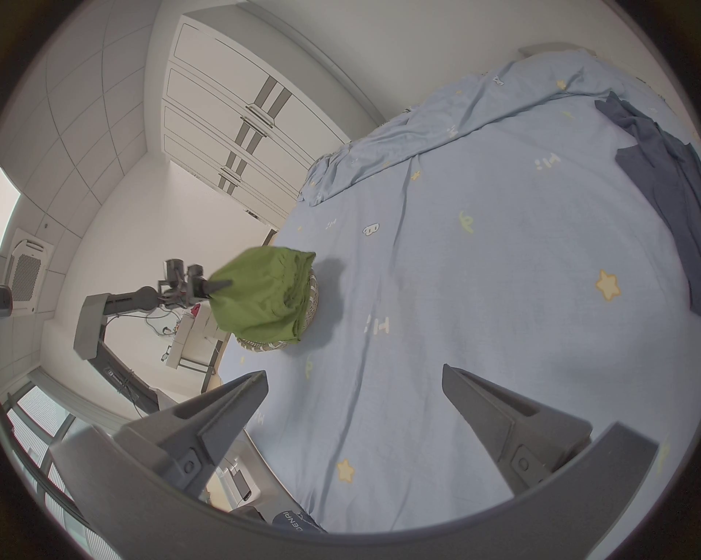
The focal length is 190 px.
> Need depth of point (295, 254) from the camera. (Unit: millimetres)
432 mm.
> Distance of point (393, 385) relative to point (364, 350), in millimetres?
78 mm.
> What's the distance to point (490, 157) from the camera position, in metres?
0.294 m.
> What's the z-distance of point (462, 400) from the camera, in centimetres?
7.0 cm.
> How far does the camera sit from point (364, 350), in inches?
12.0 in.
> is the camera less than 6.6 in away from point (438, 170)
No.
